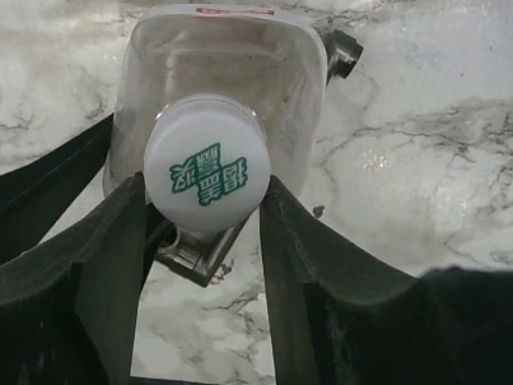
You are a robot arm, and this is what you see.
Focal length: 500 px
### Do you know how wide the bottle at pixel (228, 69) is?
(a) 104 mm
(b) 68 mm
(b) 68 mm

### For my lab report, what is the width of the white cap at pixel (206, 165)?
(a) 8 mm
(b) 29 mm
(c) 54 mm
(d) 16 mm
(b) 29 mm

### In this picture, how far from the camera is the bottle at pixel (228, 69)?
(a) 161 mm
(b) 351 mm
(a) 161 mm

